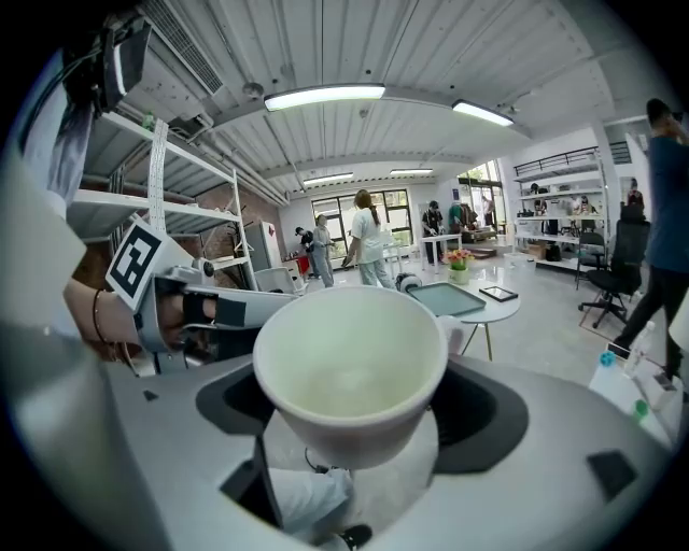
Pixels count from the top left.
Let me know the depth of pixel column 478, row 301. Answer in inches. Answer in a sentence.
Measured from the camera, pixel column 478, row 301 is 22.1 inches away.
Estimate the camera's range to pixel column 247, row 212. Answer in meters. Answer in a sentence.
The camera sees pixel column 247, row 212 at a depth of 2.897 meters.
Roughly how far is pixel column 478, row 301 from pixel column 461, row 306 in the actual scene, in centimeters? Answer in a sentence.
The segment joining pixel column 478, row 301 and pixel column 461, row 306 has a length of 8.6 centimeters.
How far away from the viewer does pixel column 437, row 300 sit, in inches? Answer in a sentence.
The z-distance from the camera to pixel column 437, row 300 is 26.1 inches.
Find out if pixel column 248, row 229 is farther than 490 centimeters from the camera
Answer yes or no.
No
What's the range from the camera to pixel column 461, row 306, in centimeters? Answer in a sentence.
The z-distance from the camera to pixel column 461, row 306 is 57.0 centimeters.
